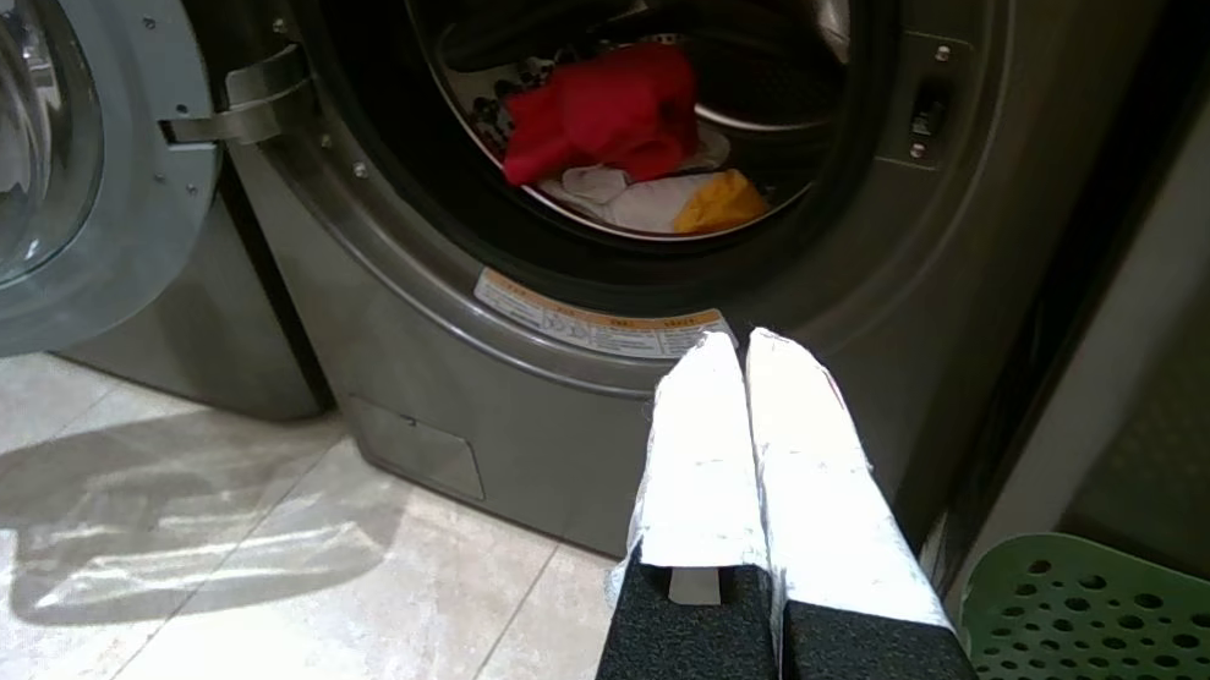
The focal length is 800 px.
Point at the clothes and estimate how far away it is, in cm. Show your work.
Pixel: (612, 116)
Edge pixels: (510, 117), (694, 109)
Span in the image = √((694 - 510)² + (117 - 109)²) = 184 px
Real span ≈ 17.3 cm
Depth = focal length × real span / span in the image = 800 × 17.3 / 184 = 75.2 cm
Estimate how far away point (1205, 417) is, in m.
0.481
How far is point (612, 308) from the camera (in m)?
0.673
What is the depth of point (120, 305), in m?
0.661
